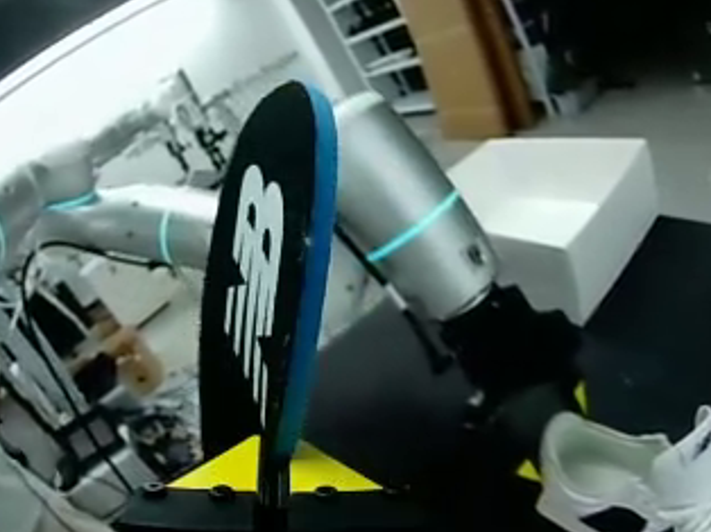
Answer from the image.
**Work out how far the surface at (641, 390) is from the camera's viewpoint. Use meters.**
Approximately 0.498 m

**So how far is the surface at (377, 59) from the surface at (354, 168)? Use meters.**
Approximately 5.056 m

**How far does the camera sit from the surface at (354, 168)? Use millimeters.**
Approximately 363 mm

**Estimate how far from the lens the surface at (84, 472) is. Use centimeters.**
Approximately 159.6 cm

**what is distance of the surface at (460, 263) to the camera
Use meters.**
Approximately 0.374 m

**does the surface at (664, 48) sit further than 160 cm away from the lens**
Yes

